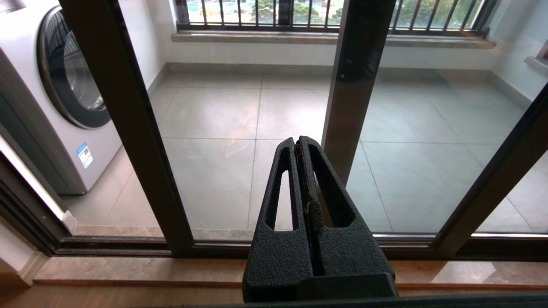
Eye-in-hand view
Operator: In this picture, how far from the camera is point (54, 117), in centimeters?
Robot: Approx. 98.3 cm.
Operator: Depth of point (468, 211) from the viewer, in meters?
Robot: Approx. 0.805 m.
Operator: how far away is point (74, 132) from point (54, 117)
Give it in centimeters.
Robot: Approx. 10.7 cm.
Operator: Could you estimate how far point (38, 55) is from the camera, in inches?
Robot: Approx. 35.6 in.
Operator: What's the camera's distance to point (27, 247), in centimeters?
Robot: Approx. 91.6 cm.
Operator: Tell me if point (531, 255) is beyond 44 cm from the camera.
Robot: Yes.
